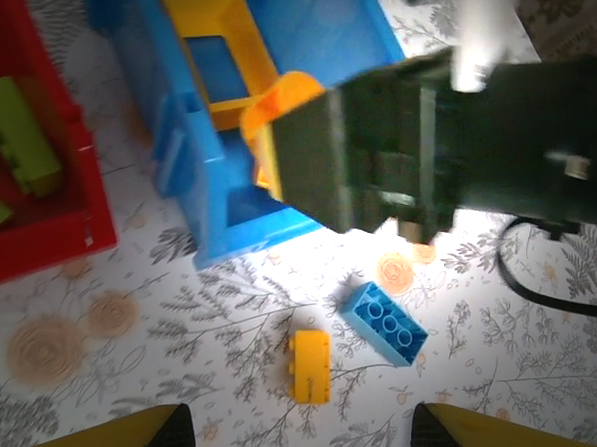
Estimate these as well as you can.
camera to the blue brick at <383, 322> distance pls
0.33 m.
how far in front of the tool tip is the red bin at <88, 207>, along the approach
0.16 m.
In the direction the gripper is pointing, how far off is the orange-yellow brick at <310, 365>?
0.16 m.
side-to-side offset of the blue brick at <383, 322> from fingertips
Right 0.06 m.
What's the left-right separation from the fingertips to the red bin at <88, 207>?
Left 0.12 m.
